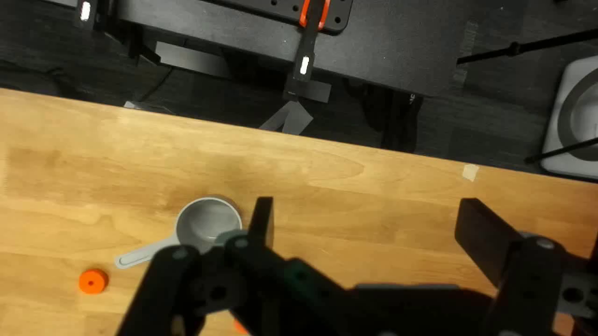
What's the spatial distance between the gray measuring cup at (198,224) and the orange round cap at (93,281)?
16.9 cm
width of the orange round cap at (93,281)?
3.8 cm
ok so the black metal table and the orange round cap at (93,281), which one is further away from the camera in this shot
The orange round cap
